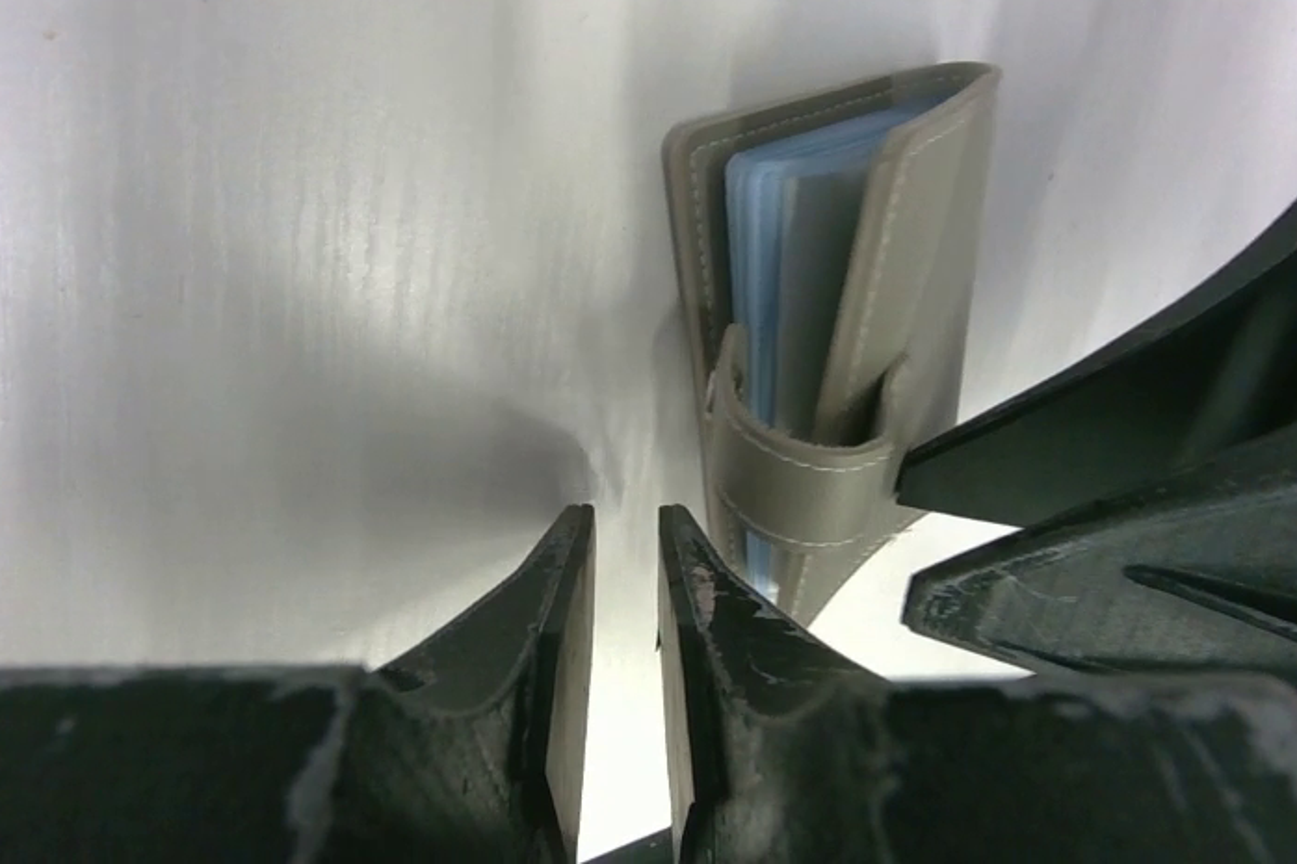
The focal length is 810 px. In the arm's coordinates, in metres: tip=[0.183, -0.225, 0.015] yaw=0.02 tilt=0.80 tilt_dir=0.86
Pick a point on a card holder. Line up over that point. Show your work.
Card holder: at (799, 493)
Where the gripper would land: (598, 504)
Gap right in the image ≈ 0.015 m
Gap up in the image ≈ 0.012 m
Image right, in the arm's axes = (cos(yaw), sin(yaw)) = (cos(0.02), sin(0.02)) = (1.000, 0.020)
Image up, in the arm's axes = (-sin(yaw), cos(yaw)) = (-0.020, 1.000)
Move = gap right × image right + gap up × image up = 0.015 × (1.000, 0.020) + 0.012 × (-0.020, 1.000) = (0.015, 0.012) m
Target = tip + move = (0.183, -0.225) + (0.015, 0.012) = (0.198, -0.213) m
Length of the move = √(0.015² + 0.012²) = 0.019 m
Lined up before the move (within 0.02 m)? 0.019 < 0.02, so yes
